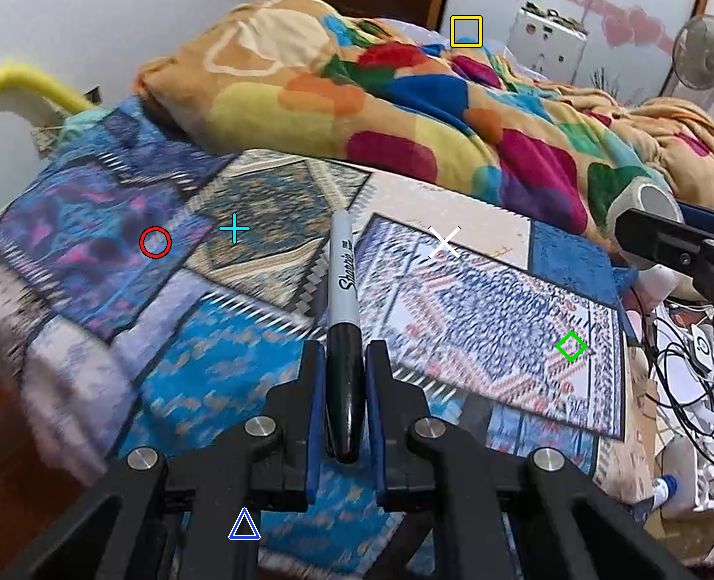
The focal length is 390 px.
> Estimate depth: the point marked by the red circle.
14.3 inches
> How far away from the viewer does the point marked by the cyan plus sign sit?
15.7 inches
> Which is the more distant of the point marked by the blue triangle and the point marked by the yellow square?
the point marked by the yellow square
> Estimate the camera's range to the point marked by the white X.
16.6 inches
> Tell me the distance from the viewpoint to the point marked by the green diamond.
13.9 inches
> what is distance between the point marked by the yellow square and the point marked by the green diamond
79.2 inches
